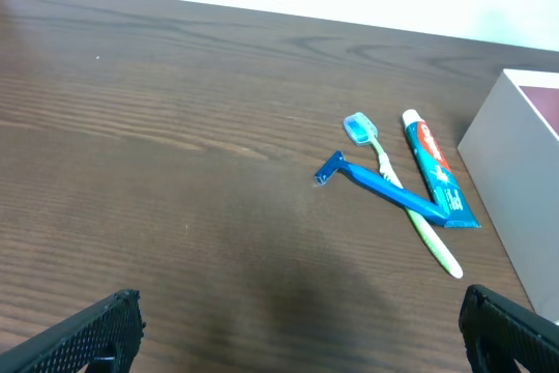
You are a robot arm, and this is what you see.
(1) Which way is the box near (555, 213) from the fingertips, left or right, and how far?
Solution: 17.3 centimeters to the right
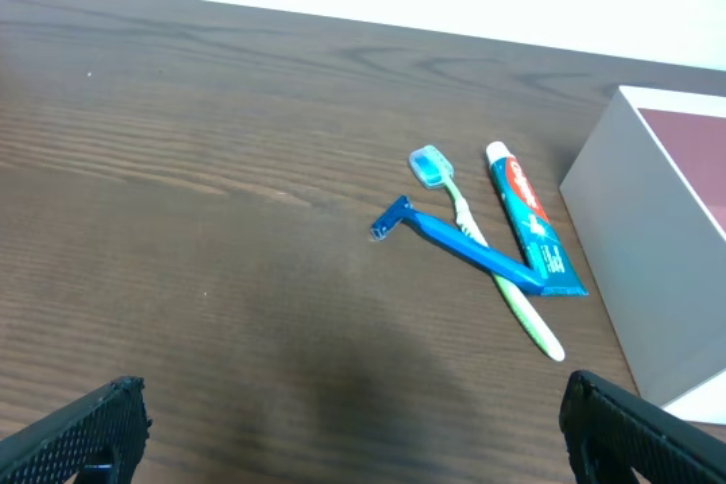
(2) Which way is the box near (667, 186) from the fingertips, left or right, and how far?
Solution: 17.5 centimeters to the right
